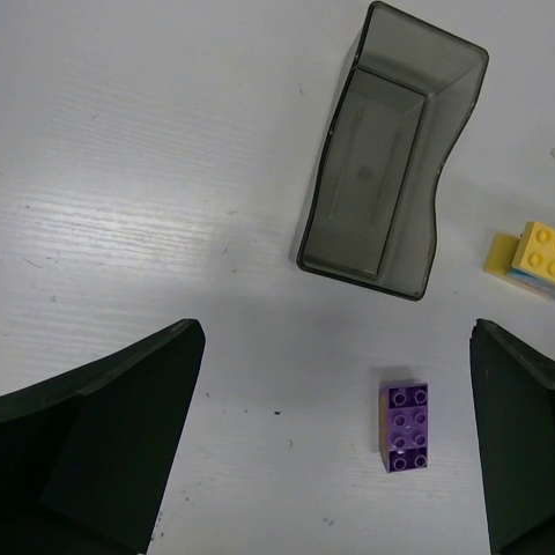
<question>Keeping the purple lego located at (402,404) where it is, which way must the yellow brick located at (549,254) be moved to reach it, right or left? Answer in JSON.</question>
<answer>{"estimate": "left"}</answer>
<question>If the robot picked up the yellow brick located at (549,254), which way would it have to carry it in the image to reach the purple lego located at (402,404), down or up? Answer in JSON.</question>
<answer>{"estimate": "down"}</answer>
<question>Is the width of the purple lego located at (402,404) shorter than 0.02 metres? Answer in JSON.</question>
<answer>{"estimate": false}</answer>
